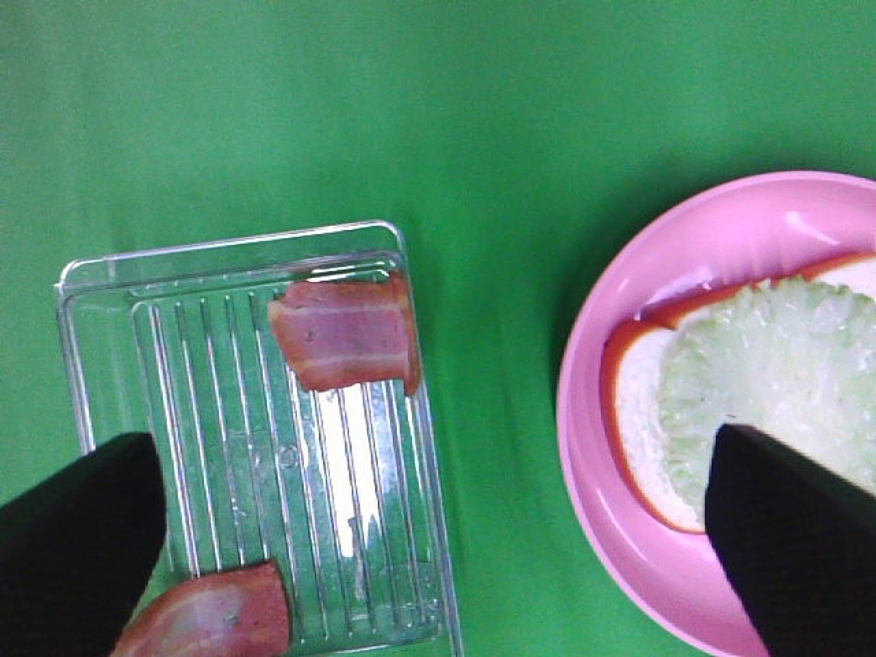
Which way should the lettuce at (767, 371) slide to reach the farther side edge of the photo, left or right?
left
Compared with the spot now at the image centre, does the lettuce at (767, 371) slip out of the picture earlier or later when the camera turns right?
later
